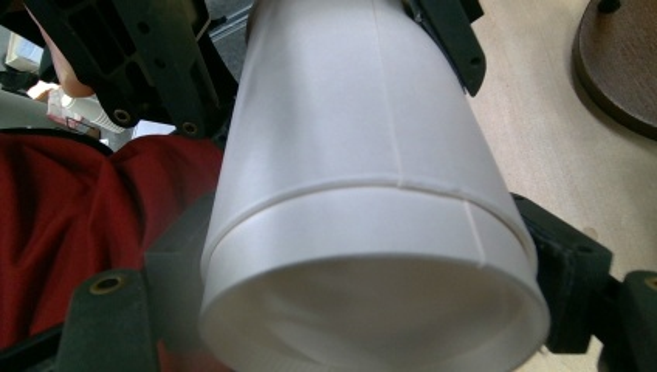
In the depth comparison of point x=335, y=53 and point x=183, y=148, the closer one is point x=335, y=53.
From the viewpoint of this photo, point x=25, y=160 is 311 millimetres away.
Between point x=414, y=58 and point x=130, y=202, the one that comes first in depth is point x=414, y=58.
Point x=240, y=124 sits 79 millimetres from the camera.
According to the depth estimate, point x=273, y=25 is 93 millimetres from the camera.
